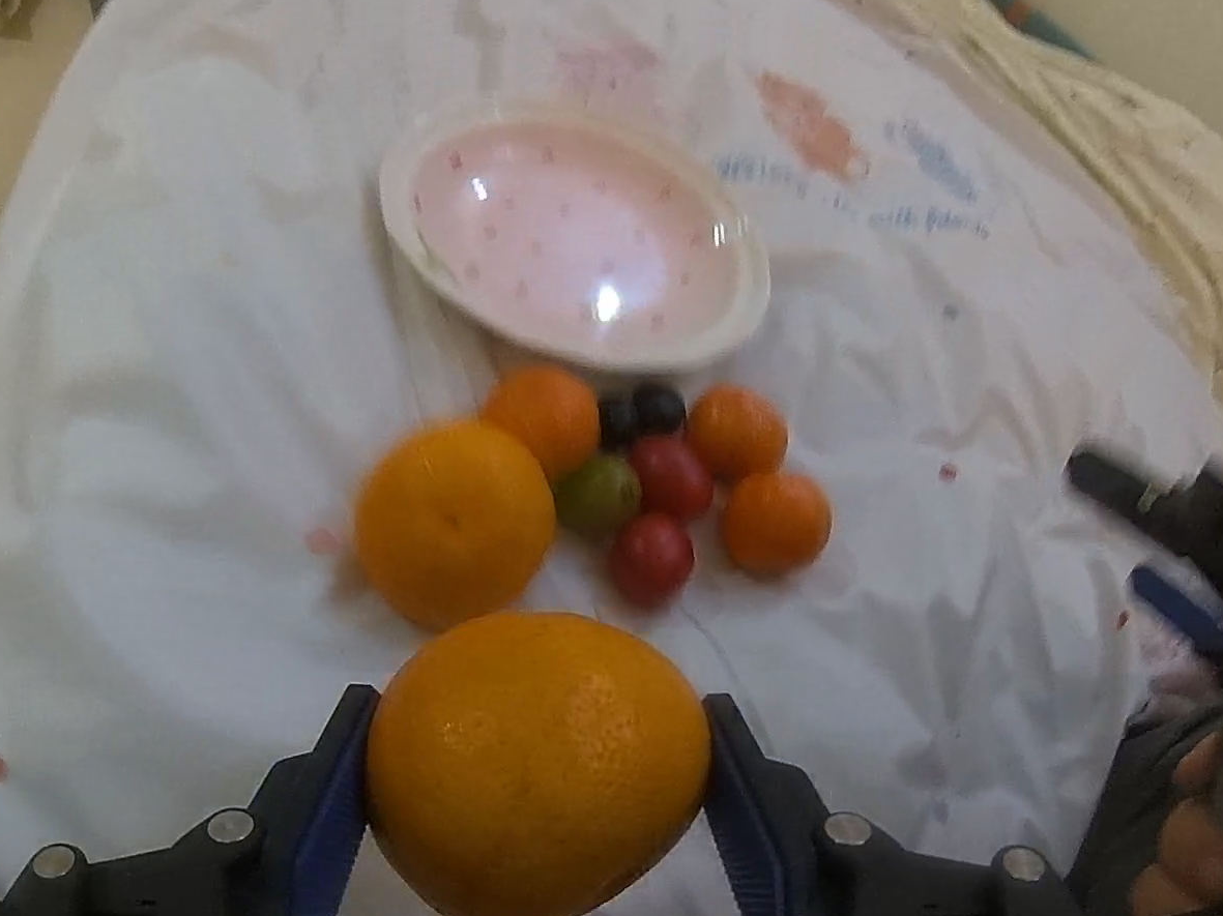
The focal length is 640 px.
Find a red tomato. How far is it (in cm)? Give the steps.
Location: (674, 478)
Opposite edges: (661, 434), (684, 522)
Span in pixels = √((684 - 661)² + (522 - 434)²) = 91 px
Actual span ≈ 3.6 cm
Depth = focal length × actual span / span in pixels = 640 × 3.6 / 91 = 25.3 cm
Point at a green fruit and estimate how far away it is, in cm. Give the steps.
Location: (599, 497)
Opposite edges: (577, 470), (620, 525)
Span in pixels = √((620 - 577)² + (525 - 470)²) = 70 px
Actual span ≈ 2.5 cm
Depth = focal length × actual span / span in pixels = 640 × 2.5 / 70 = 22.9 cm
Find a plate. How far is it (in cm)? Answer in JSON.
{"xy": [587, 239], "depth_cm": 30.9}
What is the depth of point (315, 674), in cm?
18.7
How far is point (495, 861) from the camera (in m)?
0.081
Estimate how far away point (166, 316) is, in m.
0.206
